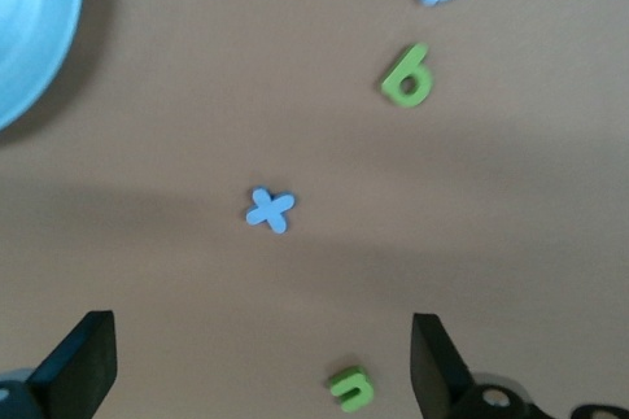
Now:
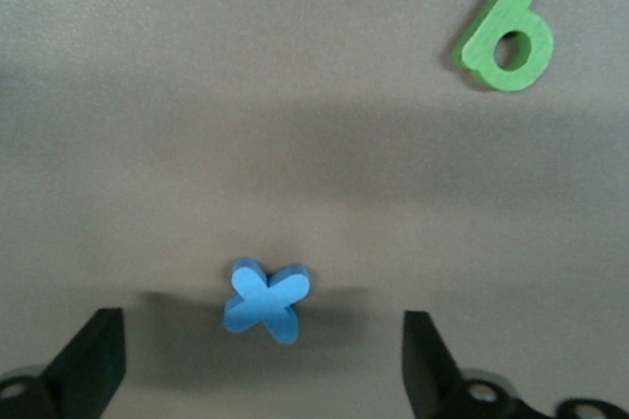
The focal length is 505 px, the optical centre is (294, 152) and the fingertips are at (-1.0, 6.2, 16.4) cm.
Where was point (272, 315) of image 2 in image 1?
[272, 216]
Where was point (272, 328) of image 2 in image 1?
[272, 223]
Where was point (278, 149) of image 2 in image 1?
[282, 128]
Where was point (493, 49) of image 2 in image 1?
[399, 83]
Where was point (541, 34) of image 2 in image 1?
[426, 78]
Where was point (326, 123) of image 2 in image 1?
[309, 116]
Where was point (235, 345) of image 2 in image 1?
[250, 230]
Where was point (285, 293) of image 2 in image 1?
[280, 205]
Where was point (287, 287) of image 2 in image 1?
[281, 201]
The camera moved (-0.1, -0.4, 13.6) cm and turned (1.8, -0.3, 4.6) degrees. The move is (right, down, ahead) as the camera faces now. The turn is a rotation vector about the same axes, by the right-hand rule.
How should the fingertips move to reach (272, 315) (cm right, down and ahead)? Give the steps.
In image 1: (272, 216)
Lens distortion: small
Without the rotation = (272, 216) rotated by (-1.8, 0.3, -4.6) degrees = (280, 234)
Shift in y = 234 - 315 = -81 px
Pixels from centre = 234 - 152 = 82 px
Depth = (focal length * move down - pixels from centre * move ahead) / shift = (505 * (-0.4) - 82 * 13.6) / (-81) = (-202 - 1115.2) / (-81) = -1317.2 / (-81) = 16.3 cm
Right of the camera = (x - centre x) * depth / focal length = (272 - 294) * 16.3 / 505 = -0.7 cm
Down from the camera = (y - centre y) * depth / focal length = (315 - 152) * 16.3 / 505 = 5.3 cm
From the fingertips = (right, down, depth) - fingertips = (-0.7, 5.3, 16.3) - (-1.0, 6.2, 16.4) = (0.3, -0.9, -0.1) cm
Between the fingers? yes
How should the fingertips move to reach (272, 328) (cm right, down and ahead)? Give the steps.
In image 1: (272, 223)
Lens distortion: small
Without the rotation = (272, 223) rotated by (-1.8, 0.3, -4.6) degrees = (281, 241)
Shift in y = 241 - 328 = -87 px
Pixels from centre = 241 - 152 = 89 px
Depth = (focal length * move down - pixels from centre * move ahead) / shift = (505 * (-0.4) - 89 * 13.6) / (-87) = (-202 - 1210.4) / (-87) = -1412.4 / (-87) = 16.2 cm
Right of the camera = (x - centre x) * depth / focal length = (272 - 294) * 16.2 / 505 = -0.7 cm
Down from the camera = (y - centre y) * depth / focal length = (328 - 152) * 16.2 / 505 = 5.6 cm
From the fingertips = (right, down, depth) - fingertips = (-0.7, 5.6, 16.2) - (-1.0, 6.2, 16.4) = (0.3, -0.6, -0.2) cm
Between the fingers? yes
